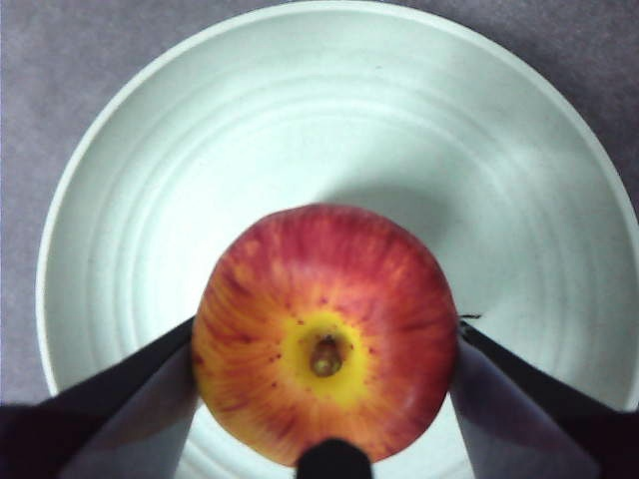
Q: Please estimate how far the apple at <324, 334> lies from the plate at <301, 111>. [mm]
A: 94 mm.
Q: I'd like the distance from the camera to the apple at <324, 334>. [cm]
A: 9.9 cm.
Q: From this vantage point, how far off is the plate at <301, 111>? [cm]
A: 16.4 cm.
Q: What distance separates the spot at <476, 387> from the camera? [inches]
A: 4.2 in.
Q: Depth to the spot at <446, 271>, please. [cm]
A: 16.3 cm.
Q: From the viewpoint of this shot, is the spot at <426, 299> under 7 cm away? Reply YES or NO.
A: NO.
